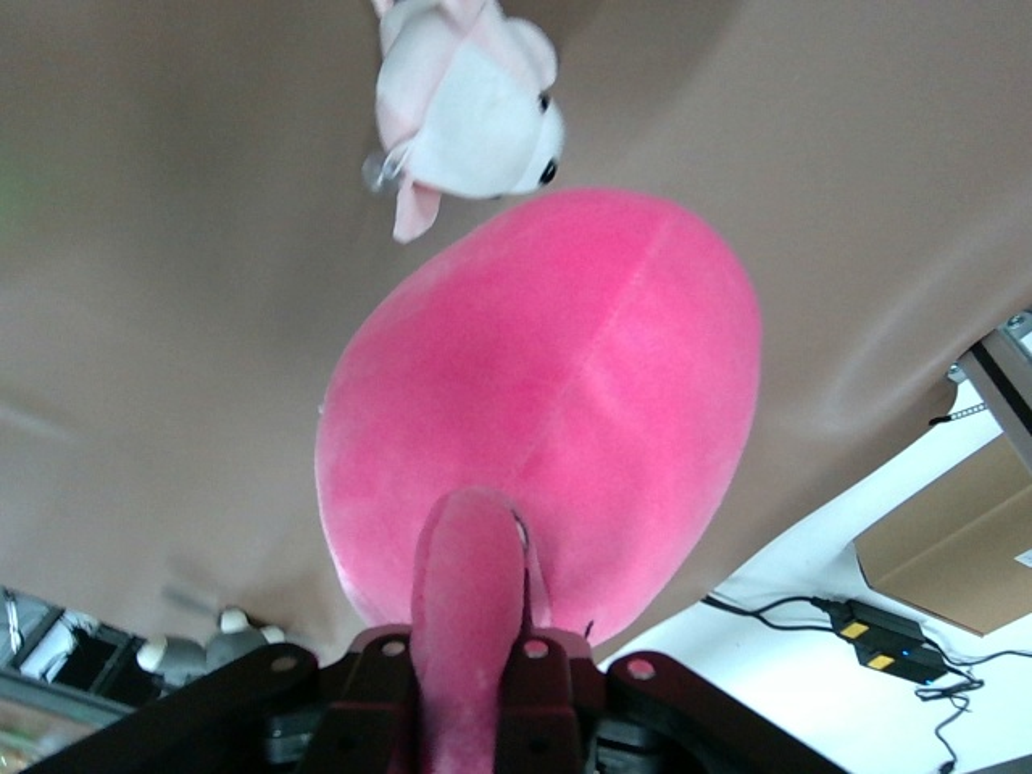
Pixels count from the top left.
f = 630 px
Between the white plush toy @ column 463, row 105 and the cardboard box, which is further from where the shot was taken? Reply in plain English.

Looking at the cardboard box and the white plush toy @ column 463, row 105, the one further back is the cardboard box.

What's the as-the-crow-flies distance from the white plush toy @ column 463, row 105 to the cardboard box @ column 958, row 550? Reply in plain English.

A straight line from the white plush toy @ column 463, row 105 to the cardboard box @ column 958, row 550 would be 68.0 cm long.

